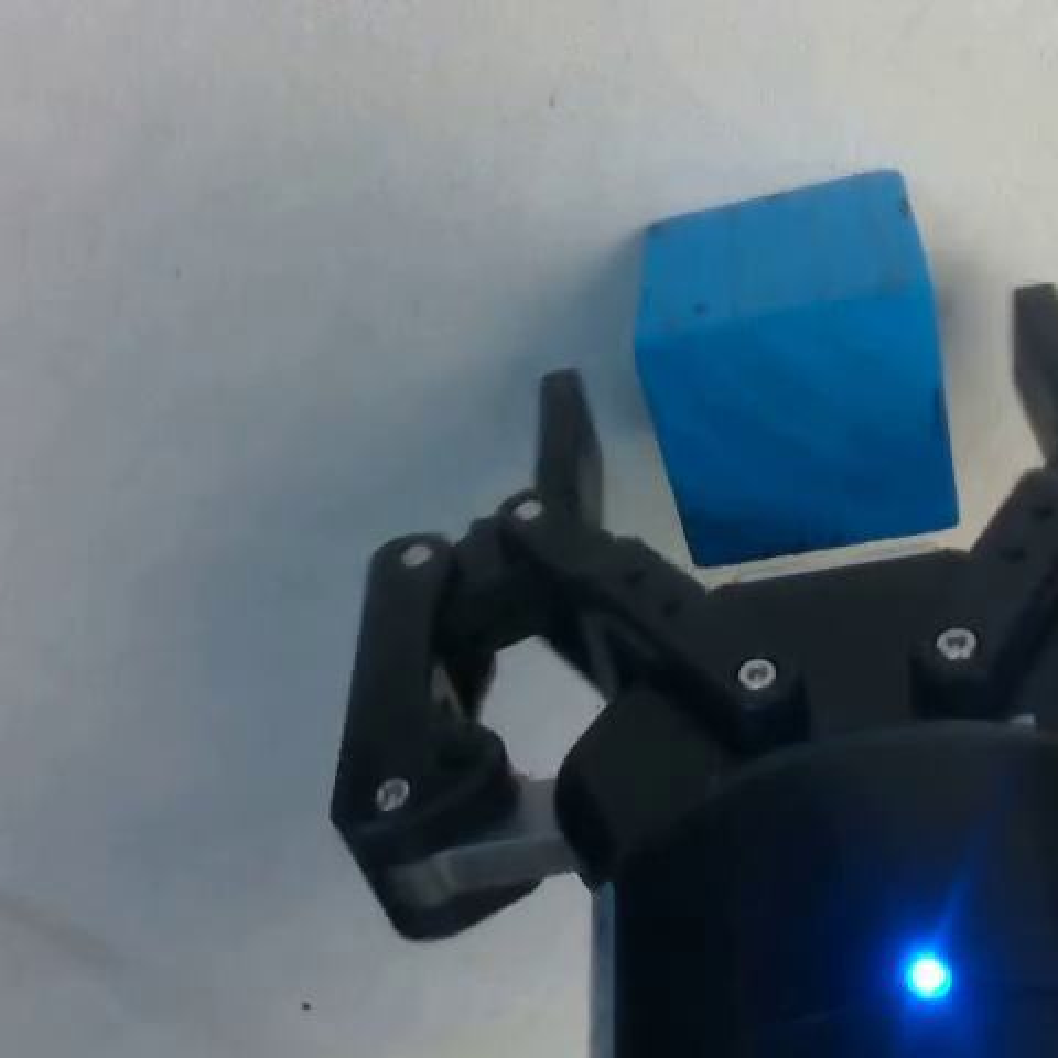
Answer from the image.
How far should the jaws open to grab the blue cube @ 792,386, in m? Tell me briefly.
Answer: I'd estimate 0.048 m.
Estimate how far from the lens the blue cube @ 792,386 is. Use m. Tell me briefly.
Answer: It's 0.221 m away.
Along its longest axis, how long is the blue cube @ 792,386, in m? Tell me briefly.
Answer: It measures roughly 0.068 m.
